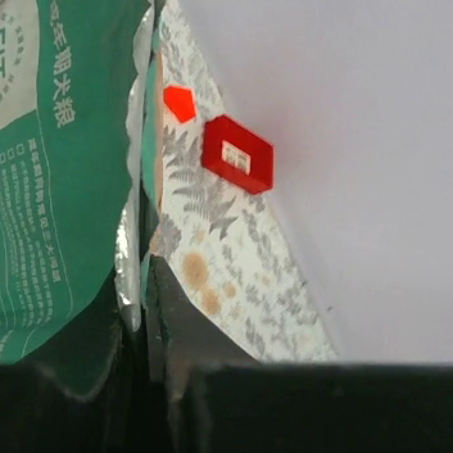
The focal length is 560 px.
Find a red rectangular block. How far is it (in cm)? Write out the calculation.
Location: (238, 153)
Opposite edges: (202, 134), (273, 176)
Apparent span = sqrt((273 - 202)**2 + (176 - 134)**2) = 82 px
Real span ~ 10.9 cm
Distance from the camera = focal length * real span / apparent span = 560 * 10.9 / 82 = 74.4 cm
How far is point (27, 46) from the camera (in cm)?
19.0
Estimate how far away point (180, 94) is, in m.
0.650
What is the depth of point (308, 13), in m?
0.643
